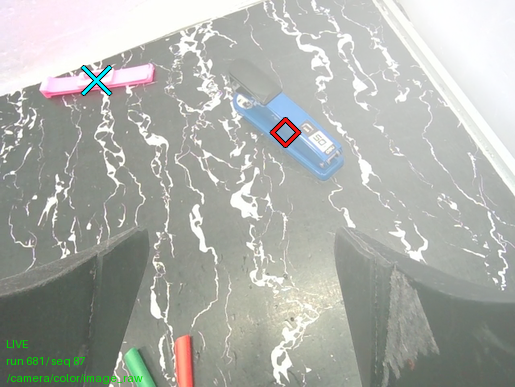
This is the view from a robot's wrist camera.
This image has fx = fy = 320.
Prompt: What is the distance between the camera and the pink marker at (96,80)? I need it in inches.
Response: It's roughly 16.5 in from the lens.

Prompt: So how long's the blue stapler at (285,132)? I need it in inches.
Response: It comes to about 5.9 in.

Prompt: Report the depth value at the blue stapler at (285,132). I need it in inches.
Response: Roughly 12.5 in.

